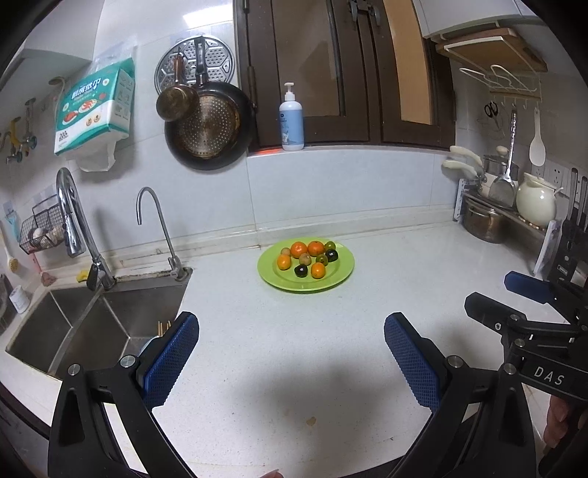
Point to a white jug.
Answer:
(537, 200)

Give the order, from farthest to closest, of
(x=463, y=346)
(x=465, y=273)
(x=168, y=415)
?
1. (x=465, y=273)
2. (x=463, y=346)
3. (x=168, y=415)

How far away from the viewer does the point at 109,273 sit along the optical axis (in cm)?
51.8

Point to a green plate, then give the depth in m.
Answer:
(272,279), 0.461 m

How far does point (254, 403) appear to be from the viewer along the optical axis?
245 mm

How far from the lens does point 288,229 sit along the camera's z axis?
0.619 metres

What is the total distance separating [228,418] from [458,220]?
0.889m

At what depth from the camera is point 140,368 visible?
0.062 m

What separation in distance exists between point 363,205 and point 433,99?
1.668 ft

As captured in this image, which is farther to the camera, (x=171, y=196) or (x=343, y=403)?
(x=171, y=196)

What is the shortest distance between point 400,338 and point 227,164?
535mm

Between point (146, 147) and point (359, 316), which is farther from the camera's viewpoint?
point (146, 147)

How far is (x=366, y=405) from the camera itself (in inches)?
8.97

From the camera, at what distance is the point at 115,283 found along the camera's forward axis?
53.3 cm

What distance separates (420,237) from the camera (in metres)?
0.596

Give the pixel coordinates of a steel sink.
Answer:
(92,327)

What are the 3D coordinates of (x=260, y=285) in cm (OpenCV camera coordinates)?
(-6.5, 7.7, 47.1)

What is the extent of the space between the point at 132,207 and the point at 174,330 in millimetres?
612

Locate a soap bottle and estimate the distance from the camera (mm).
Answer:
(291,122), 500 mm

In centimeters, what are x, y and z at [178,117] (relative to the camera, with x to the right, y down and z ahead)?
(-24.7, -28.7, 38.6)

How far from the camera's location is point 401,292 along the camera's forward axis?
408 mm
